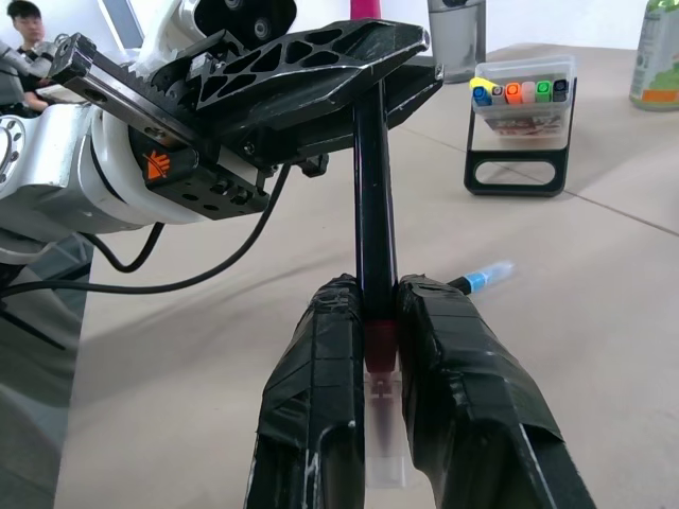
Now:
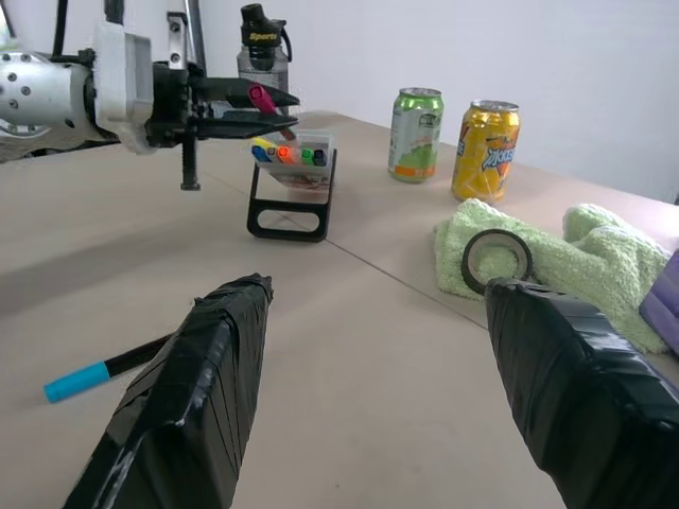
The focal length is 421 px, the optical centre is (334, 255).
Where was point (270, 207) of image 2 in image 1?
[490, 158]
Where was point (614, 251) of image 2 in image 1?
out of view
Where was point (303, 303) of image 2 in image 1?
[552, 270]
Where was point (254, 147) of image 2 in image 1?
[475, 89]
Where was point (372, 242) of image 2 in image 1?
[629, 191]
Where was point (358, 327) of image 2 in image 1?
[635, 300]
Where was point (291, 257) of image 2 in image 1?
[522, 214]
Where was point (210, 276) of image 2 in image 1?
[432, 239]
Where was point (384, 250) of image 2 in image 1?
[649, 201]
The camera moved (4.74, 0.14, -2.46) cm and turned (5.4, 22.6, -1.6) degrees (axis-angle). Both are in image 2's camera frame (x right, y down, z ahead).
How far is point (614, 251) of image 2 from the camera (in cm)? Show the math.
Match in image 1: out of view, so can't triangulate
Depth ≈ 29.9 cm
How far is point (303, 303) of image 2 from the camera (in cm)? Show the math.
Match in image 1: (552, 270)
Lens distortion: small
With the camera's turn undone = (552, 270) rotated by (-5.4, -22.6, 1.6) degrees = (369, 310)
Shift in x = 369 - 303 = 66 px
Pixels from centre = 369 - 334 = 35 px
Depth = (focal length · move right - pixels from centre · move ahead) / shift = (421 · 4.74 - 35 · (-2.46)) / 66 = (1995.54 - (-86.1)) / 66 = 2081.64 / 66 = 31.5 cm
